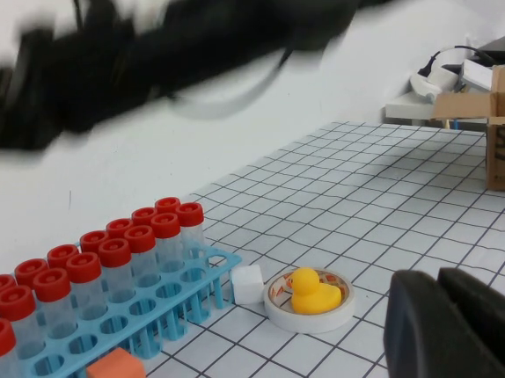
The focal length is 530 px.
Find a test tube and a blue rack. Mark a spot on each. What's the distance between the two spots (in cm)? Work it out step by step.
Test tube: at (52, 286), depth: about 45.1 cm
Blue rack: at (136, 325), depth: about 48.4 cm
Gap across the image: about 7.8 cm
Depth gap = 48.4 - 45.1 = 3.3 cm
Straight-line distance = sqrt(gap across the image^2 + depth gap^2) = sqrt(7.8^2 + 3.3^2) = 8.5 cm
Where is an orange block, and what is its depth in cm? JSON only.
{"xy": [116, 365], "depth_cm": 45.1}
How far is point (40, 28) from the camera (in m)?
0.666
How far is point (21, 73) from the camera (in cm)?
66.0
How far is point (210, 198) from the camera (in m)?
0.897
